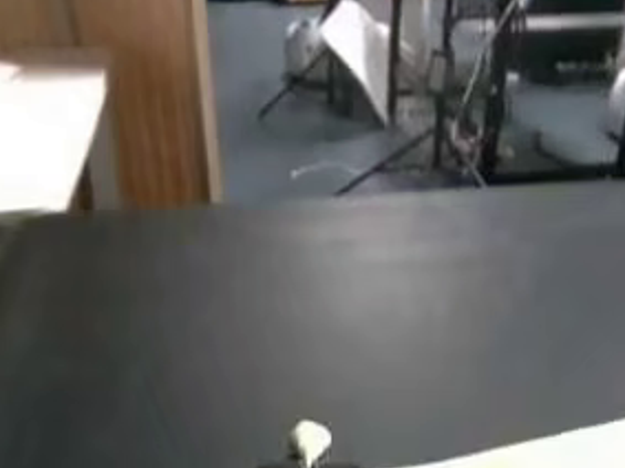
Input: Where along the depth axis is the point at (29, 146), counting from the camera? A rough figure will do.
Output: About 0.71 m
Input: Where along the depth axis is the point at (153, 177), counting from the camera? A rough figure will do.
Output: About 1.12 m
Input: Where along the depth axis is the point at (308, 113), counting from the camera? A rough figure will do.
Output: About 3.41 m
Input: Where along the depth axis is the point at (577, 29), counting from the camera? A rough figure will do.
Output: About 3.79 m
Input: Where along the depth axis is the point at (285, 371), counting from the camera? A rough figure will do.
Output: About 0.37 m
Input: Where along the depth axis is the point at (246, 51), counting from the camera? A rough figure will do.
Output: About 4.47 m
